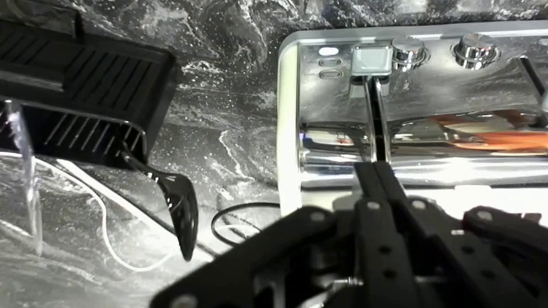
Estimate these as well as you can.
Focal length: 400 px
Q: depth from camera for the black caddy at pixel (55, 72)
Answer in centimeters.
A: It's roughly 33.2 centimeters from the lens.
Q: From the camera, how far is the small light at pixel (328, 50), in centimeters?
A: Maybe 33.7 centimeters.
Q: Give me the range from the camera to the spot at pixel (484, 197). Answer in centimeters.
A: Maybe 27.2 centimeters.
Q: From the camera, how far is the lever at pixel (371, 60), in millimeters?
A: Roughly 311 millimeters.
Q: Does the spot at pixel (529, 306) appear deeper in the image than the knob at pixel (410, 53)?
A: no
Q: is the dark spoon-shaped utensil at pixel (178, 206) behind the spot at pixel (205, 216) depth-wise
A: no
